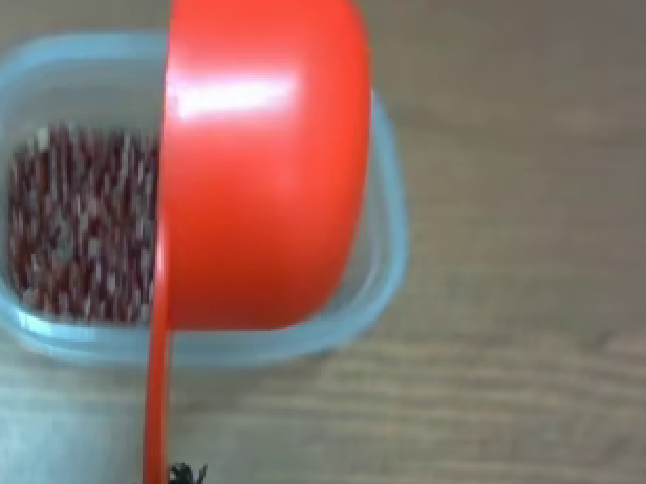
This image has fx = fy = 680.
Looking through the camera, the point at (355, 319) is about 24.6 centimetres away.
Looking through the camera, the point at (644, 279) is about 39.3 centimetres away.
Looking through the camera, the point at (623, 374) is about 37.0 centimetres away.
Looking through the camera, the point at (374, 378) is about 32.1 centimetres away.
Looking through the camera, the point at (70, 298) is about 24.7 centimetres away.
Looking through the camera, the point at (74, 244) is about 25.5 centimetres away.
